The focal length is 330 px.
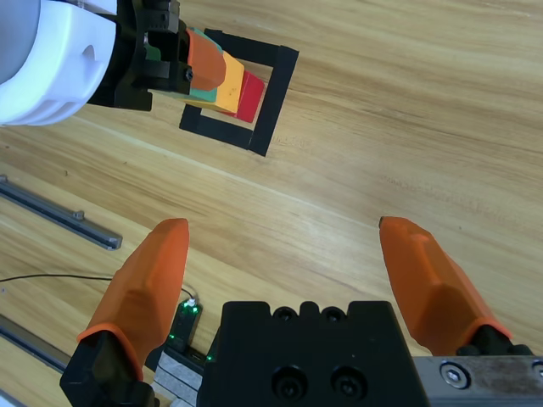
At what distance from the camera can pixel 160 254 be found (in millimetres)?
106

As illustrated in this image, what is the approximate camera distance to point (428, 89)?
27.8 centimetres

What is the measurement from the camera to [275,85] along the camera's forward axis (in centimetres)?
31.7

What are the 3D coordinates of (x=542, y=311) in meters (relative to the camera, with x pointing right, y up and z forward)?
(0.223, -0.083, 0.271)

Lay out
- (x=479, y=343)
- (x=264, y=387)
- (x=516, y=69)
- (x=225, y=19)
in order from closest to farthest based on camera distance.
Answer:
(x=264, y=387), (x=479, y=343), (x=516, y=69), (x=225, y=19)

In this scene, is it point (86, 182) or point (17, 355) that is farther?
point (17, 355)

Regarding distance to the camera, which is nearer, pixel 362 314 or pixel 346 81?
pixel 362 314

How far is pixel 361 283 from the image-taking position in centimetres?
31.2

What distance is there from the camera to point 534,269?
269 millimetres

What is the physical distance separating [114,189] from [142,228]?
0.190 ft

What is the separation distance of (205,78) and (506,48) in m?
0.237

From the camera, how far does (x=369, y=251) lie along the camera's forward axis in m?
0.307

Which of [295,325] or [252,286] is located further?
[252,286]

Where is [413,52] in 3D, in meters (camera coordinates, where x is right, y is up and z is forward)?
(0.120, 0.133, 0.278)

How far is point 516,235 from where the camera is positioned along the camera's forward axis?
0.270 m

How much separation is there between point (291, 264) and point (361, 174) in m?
0.110

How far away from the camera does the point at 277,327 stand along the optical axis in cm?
7.6

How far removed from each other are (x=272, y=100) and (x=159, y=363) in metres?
0.309

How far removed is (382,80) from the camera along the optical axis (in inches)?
11.35

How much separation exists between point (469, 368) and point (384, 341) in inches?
0.76

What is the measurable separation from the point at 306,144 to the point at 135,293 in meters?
0.248

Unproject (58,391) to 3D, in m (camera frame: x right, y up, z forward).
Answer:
(-0.289, -0.246, 0.448)

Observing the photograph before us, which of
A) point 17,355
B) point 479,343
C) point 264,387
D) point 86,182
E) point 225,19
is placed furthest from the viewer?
point 17,355
